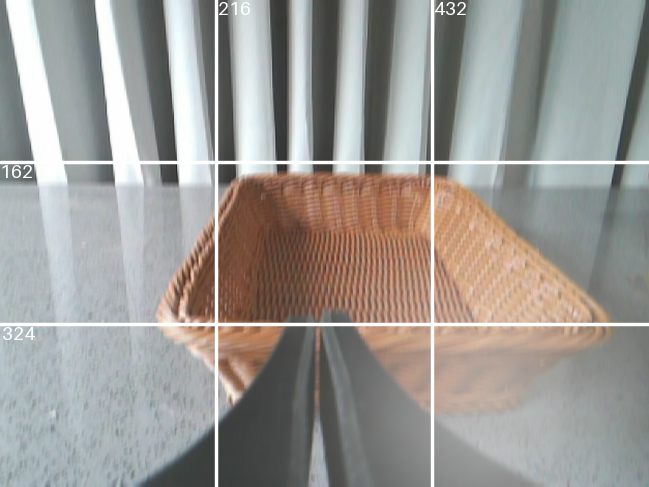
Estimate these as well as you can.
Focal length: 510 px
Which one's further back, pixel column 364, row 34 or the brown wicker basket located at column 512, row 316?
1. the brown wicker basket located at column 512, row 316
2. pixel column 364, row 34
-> 2
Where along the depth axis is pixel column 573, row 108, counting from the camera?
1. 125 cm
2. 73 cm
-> 2
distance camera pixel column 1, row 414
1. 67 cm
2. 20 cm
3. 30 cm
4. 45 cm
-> 3
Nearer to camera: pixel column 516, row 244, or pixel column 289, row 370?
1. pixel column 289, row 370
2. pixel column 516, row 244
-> 1
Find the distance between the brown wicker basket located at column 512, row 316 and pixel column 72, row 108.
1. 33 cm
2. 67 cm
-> 2
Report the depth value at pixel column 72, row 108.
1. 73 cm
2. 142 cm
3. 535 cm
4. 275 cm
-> 1
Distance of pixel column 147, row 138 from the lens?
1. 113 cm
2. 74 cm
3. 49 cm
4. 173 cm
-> 2
